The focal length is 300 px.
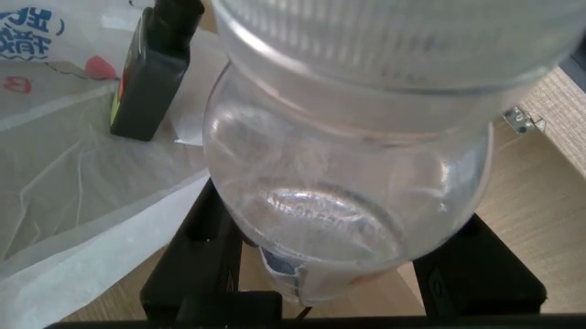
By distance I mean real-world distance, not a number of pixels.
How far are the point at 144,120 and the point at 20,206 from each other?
10.3 centimetres

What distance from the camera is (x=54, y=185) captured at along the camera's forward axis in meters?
0.213

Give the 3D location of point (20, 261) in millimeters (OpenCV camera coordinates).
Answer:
(-165, 61, 180)

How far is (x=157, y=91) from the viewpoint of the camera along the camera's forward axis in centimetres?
23.6

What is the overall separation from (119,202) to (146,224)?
2.97 inches

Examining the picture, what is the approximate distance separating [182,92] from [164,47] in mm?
90

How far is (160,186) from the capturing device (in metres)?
0.261

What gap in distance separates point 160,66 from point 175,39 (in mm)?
22

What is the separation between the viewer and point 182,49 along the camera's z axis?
22.6 cm

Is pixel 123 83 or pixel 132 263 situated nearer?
pixel 132 263

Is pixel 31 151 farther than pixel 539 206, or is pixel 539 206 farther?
pixel 539 206

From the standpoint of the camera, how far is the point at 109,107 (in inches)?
10.58

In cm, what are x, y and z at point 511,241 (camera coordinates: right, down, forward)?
(24.7, 9.0, 33.0)

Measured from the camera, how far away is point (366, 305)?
306 millimetres

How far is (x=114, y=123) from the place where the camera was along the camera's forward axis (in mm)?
252

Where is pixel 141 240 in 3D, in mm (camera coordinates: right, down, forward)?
(-87, 46, 173)

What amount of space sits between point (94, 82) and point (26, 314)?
206mm

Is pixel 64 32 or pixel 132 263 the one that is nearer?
pixel 132 263

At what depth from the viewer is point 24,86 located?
0.236 m

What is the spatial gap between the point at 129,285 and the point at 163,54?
16.7 cm

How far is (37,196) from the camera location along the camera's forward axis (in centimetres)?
20.3
